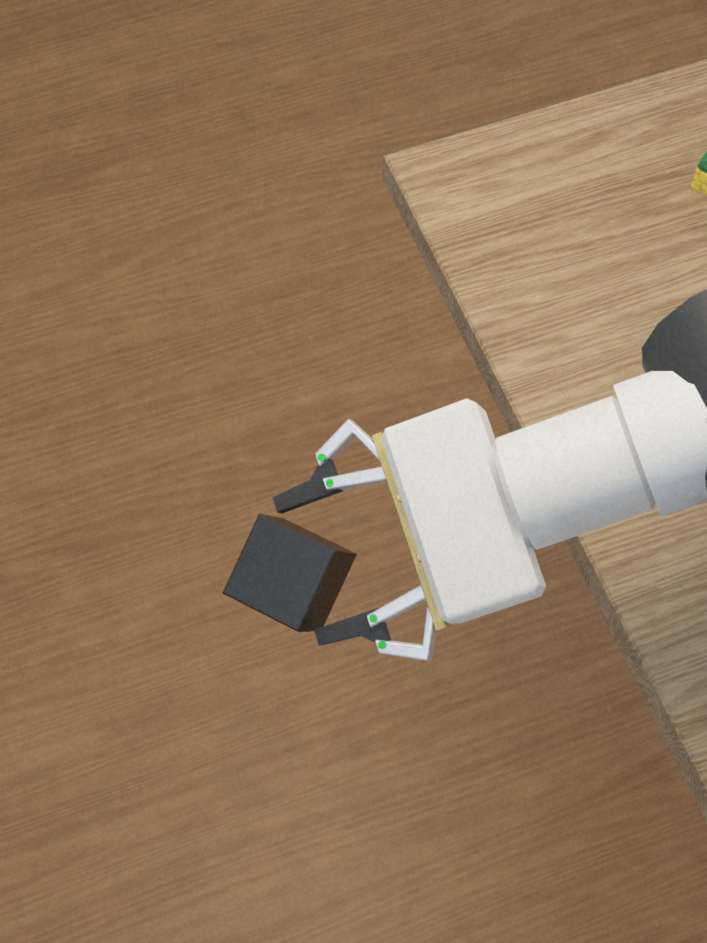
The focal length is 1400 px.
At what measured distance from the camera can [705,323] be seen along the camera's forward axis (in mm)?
702

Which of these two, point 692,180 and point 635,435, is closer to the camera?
point 635,435

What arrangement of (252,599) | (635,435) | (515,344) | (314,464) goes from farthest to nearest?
(314,464), (515,344), (252,599), (635,435)

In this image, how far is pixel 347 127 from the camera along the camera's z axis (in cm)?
213.9

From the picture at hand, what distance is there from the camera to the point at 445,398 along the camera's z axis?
1.913 m

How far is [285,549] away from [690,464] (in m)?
0.218

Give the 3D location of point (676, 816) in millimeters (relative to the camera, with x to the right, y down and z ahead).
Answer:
(380, 406, 1644)

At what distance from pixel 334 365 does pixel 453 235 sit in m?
0.947

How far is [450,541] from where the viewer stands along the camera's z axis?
73.8 centimetres

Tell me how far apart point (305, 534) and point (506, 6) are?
5.620ft

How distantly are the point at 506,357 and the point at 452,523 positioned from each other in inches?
9.40

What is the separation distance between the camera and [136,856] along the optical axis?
162.0 cm

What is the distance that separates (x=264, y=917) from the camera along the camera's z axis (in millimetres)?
1588

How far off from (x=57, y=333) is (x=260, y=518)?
127.1 centimetres

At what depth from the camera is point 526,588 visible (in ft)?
2.383

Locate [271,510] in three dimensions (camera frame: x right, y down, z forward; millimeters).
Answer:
(-108, 51, 1831)

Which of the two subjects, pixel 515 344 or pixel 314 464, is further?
pixel 314 464

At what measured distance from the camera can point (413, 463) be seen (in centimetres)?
74.7

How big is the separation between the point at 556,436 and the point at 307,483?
14.4 centimetres

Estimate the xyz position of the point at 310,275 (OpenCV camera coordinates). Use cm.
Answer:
(-6.2, -28.1, 200.8)

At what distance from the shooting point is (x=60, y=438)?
6.170 feet

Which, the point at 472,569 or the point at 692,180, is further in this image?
the point at 692,180

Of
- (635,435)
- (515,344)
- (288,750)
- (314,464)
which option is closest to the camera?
(635,435)
